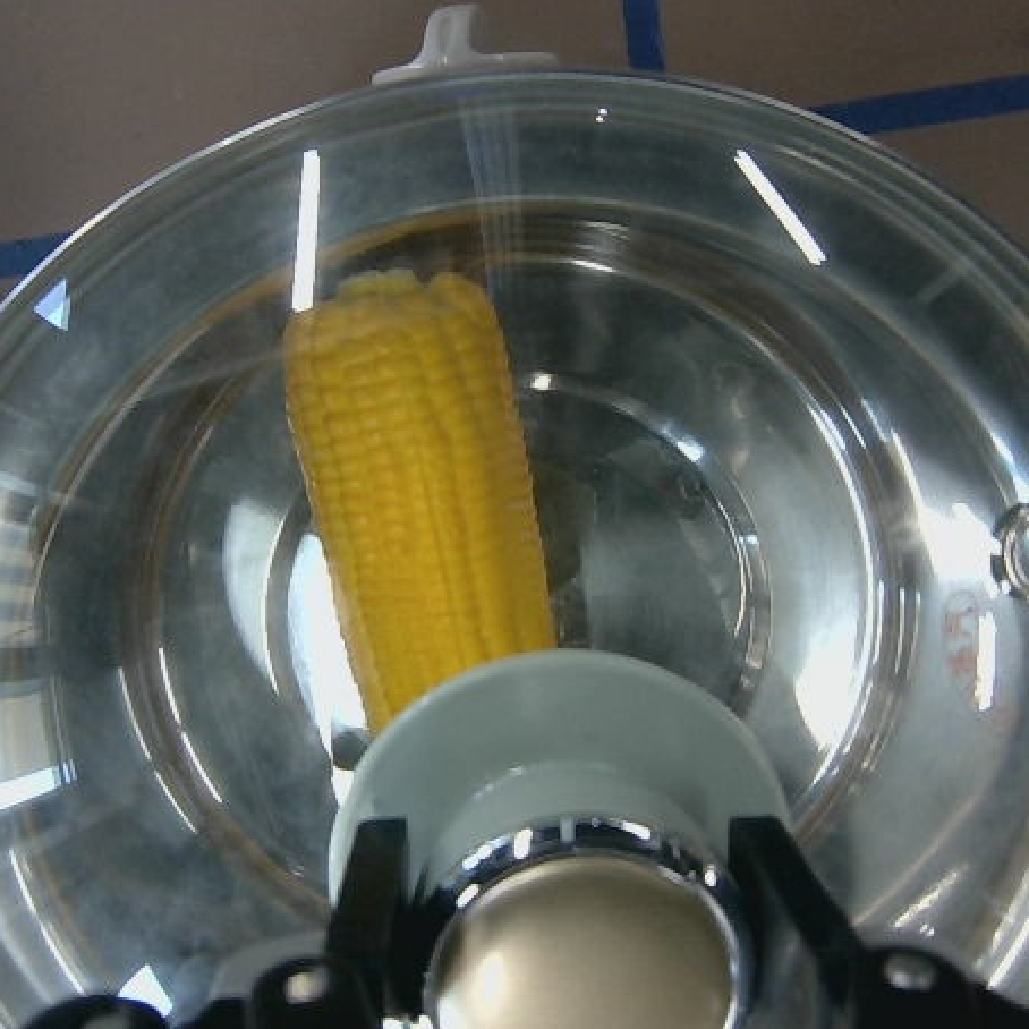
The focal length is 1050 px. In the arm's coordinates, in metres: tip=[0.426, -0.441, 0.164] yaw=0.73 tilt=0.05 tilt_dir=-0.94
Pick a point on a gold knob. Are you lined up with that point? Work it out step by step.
Gold knob: pixel (590, 953)
Where the gripper would land: (569, 874)
Offset right in the image ≈ 0.000 m
Offset up in the image ≈ 0.005 m (measured parallel to the ground, though from here the point appears below the landing spot)
Image right, in the arm's axes = (cos(yaw), sin(yaw)) = (cos(0.73), sin(0.73)) = (0.745, 0.667)
Image up, in the arm's axes = (-sin(yaw), cos(yaw)) = (-0.667, 0.745)
Move = offset right · image right + offset up · image up = 0.000 · (0.745, 0.667) + 0.005 · (-0.667, 0.745) = (-0.003, 0.004) m
New position = tip + move = (0.426, -0.441) + (-0.003, 0.004) = (0.423, -0.437) m
Distance to move = √((-0.003)² + 0.004²) = 0.005 m
Lined up (within 0.02 m)? 0.005 < 0.02, so yes
